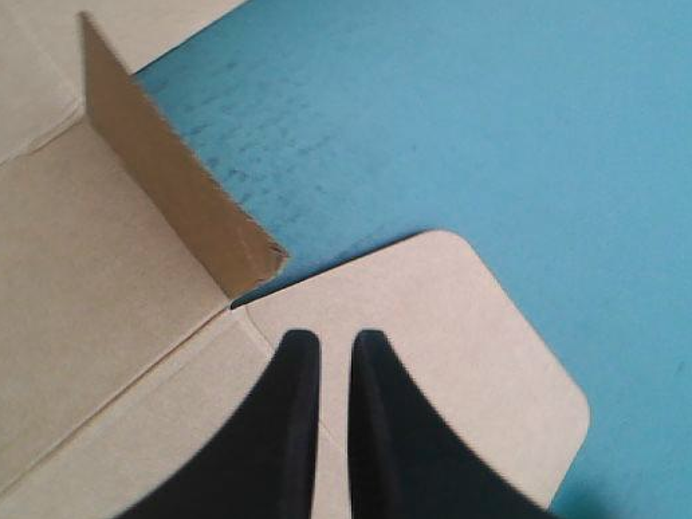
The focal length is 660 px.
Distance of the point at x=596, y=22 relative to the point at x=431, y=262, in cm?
About 13.9 cm.
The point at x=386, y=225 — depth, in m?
The depth is 0.291 m.
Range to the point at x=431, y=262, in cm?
The camera is 29.7 cm from the point at x=431, y=262.
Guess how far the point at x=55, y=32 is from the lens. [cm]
Approximately 25.3 cm.
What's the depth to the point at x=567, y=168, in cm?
31.1 cm from the camera.
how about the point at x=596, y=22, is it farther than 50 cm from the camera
No.
